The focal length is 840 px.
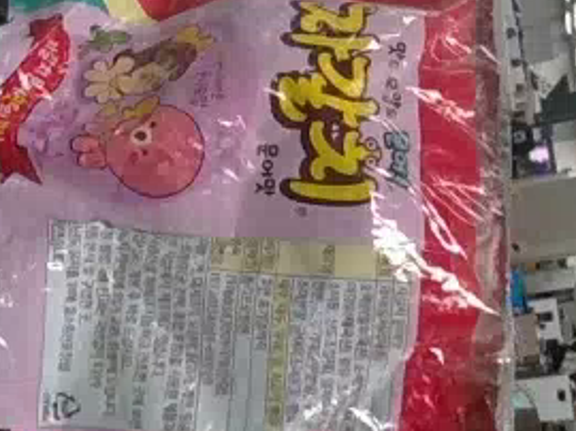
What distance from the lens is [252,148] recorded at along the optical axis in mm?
229

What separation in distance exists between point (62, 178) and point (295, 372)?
0.08 metres

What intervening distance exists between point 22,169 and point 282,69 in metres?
0.07

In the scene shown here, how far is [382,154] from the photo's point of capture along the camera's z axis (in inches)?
9.07

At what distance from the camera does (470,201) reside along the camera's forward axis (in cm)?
23.7

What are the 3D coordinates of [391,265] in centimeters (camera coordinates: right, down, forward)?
(2.8, 1.4, 22.9)

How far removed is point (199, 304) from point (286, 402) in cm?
3.6

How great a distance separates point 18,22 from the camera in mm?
247

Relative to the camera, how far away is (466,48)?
0.24 m

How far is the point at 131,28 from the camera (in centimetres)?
25.6

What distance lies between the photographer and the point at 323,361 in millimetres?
229

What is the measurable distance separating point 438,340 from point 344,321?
0.03m

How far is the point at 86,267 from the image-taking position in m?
0.23

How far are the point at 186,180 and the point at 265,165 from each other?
0.02 meters

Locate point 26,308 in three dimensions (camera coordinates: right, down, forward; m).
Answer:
(-0.069, 0.025, 0.227)

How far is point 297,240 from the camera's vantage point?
9.02 inches

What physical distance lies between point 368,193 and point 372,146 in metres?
0.01

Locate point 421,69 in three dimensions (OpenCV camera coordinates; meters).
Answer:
(0.038, -0.042, 0.238)
